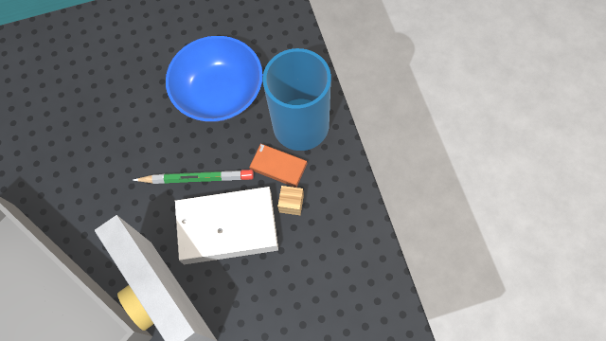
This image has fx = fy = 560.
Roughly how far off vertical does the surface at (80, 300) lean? 90 deg
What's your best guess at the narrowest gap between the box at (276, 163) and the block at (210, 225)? 15 millimetres
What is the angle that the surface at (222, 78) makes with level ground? 0 deg
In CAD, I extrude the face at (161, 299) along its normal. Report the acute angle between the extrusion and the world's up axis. 0 deg
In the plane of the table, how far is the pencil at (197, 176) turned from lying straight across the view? 2 deg
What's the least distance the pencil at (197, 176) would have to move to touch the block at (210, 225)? 16 millimetres
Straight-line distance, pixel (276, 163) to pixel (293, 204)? 51 millimetres
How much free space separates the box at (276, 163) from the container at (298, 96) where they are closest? 9 millimetres
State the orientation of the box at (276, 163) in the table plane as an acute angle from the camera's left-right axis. 23 deg
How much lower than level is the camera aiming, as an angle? 69 deg
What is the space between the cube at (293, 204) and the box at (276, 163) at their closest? 6 millimetres
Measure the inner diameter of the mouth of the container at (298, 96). 54 millimetres
